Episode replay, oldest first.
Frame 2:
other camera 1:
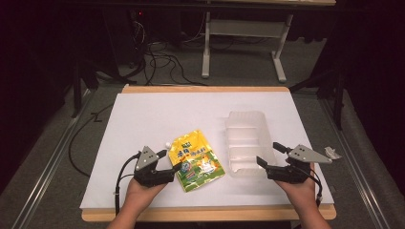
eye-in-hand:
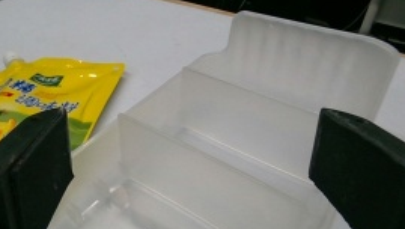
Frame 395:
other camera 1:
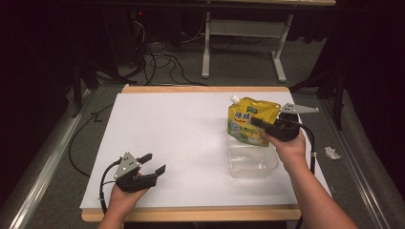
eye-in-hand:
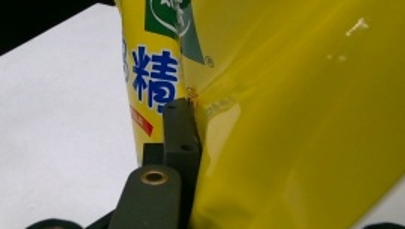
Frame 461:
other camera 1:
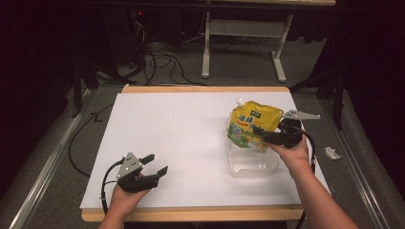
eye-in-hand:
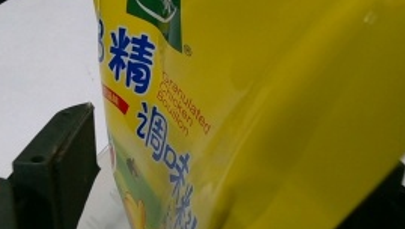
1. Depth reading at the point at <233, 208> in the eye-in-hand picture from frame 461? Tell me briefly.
Depth: 2.4 inches.
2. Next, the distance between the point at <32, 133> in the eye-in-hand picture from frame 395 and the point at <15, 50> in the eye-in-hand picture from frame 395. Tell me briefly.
About 10.0 inches apart.
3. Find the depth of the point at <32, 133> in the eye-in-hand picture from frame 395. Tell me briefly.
It's about 14.6 inches away.
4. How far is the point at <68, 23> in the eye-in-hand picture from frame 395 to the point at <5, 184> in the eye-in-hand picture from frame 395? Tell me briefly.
It comes to 14.8 inches.
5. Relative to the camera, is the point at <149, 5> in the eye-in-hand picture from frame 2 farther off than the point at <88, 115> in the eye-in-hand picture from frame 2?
yep
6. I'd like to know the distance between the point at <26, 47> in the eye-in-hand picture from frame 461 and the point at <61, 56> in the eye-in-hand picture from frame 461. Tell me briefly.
The distance is about 2.8 inches.
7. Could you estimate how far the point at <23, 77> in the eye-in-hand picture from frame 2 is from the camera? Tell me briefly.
Approximately 12.5 inches.
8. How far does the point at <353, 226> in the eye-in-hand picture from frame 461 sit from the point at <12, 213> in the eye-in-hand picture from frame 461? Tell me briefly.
About 2.8 inches apart.
